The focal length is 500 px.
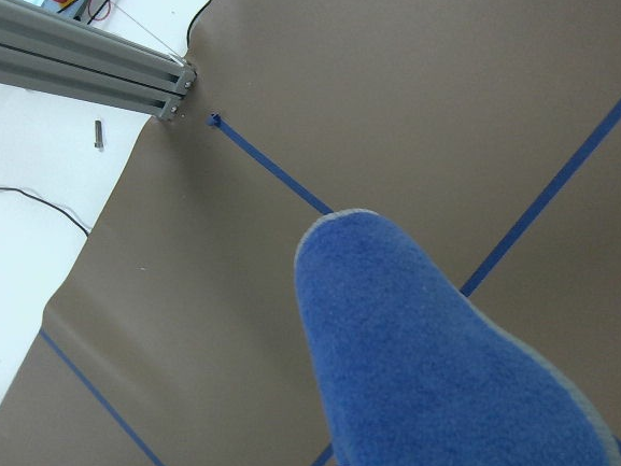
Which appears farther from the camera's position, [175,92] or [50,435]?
[50,435]

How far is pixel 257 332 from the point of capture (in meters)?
0.561

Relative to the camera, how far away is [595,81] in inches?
16.16

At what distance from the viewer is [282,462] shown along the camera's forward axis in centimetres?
56.2

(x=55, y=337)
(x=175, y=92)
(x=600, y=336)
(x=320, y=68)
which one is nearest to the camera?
(x=600, y=336)

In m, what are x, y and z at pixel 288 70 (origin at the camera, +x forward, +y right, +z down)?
(0.521, -0.023, -0.171)

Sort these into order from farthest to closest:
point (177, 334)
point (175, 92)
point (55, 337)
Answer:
1. point (55, 337)
2. point (177, 334)
3. point (175, 92)

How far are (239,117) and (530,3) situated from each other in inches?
11.97

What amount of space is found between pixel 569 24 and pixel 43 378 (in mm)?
764

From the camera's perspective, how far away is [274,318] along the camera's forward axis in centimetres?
55.1

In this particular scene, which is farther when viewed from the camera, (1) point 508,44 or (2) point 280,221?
(2) point 280,221

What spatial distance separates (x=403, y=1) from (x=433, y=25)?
0.126 ft

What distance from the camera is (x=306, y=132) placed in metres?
0.519

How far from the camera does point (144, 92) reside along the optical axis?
1.699ft

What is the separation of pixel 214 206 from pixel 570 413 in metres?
0.468

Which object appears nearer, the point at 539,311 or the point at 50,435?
the point at 539,311

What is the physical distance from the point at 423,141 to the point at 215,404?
38.2 centimetres

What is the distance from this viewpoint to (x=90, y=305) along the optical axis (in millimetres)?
658

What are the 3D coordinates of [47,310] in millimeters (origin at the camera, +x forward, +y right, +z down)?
(689, -360, 106)

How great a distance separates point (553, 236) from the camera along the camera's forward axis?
1.420 feet

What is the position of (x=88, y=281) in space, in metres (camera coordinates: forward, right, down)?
(0.657, -0.290, 0.063)

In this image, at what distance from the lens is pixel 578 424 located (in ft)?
0.488

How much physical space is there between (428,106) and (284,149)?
0.156 meters
